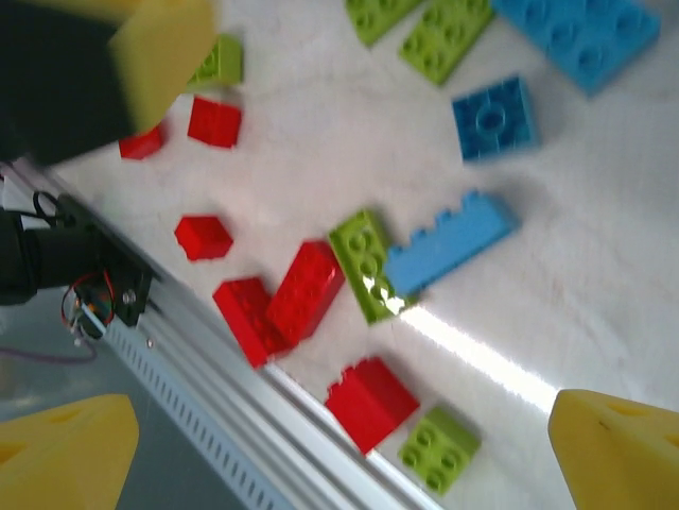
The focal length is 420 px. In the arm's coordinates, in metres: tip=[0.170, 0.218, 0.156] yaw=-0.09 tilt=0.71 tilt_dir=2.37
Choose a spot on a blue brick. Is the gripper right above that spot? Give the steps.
Blue brick: pixel (460, 234)
Going straight down, the gripper lands at: (500, 314)
Offset right in the image ≈ -0.011 m
Offset up in the image ≈ 0.041 m
Image right, in the arm's axes = (cos(yaw), sin(yaw)) = (cos(-0.09), sin(-0.09)) = (0.996, -0.090)
Image up, in the arm's axes = (-sin(yaw), cos(yaw)) = (0.090, 0.996)
Move = offset right × image right + offset up × image up = -0.011 × (0.996, -0.090) + 0.041 × (0.090, 0.996) = (-0.007, 0.042) m
Target = tip + move = (0.170, 0.218) + (-0.007, 0.042) = (0.163, 0.260) m
Length of the move = √((-0.007)² + 0.042²) = 0.043 m
Lined up (within 0.02 m)? 0.043 ≥ 0.02, so no
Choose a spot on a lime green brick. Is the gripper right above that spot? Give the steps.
Lime green brick: pixel (359, 241)
Going straight down, the gripper lands at: (500, 314)
Offset right in the image ≈ -0.081 m
Offset up in the image ≈ 0.038 m
Image right, in the arm's axes = (cos(yaw), sin(yaw)) = (cos(-0.09), sin(-0.09)) = (0.996, -0.090)
Image up, in the arm's axes = (-sin(yaw), cos(yaw)) = (0.090, 0.996)
Move = offset right × image right + offset up × image up = -0.081 × (0.996, -0.090) + 0.038 × (0.090, 0.996) = (-0.077, 0.045) m
Target = tip + move = (0.170, 0.218) + (-0.077, 0.045) = (0.093, 0.263) m
Length of the move = √((-0.077)² + 0.045²) = 0.089 m
Lined up (within 0.02 m)? 0.089 ≥ 0.02, so no
